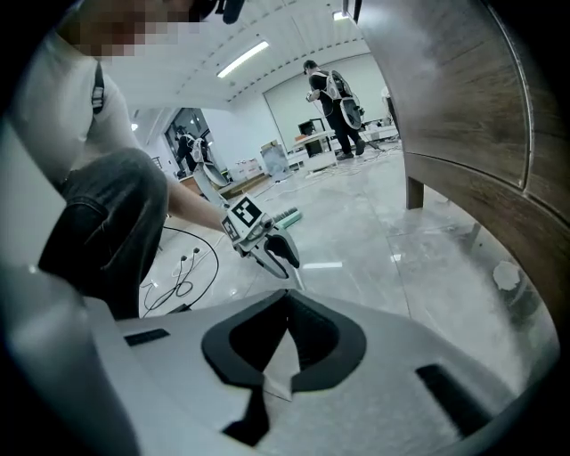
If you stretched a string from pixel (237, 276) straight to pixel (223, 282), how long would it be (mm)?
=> about 63 mm
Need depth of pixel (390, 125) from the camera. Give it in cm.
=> about 261.3 cm
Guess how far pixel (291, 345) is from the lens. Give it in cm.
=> about 21.7 cm
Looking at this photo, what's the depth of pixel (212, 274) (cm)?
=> about 52.5 cm
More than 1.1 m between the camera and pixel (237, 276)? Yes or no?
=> no
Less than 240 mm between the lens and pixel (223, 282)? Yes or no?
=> no
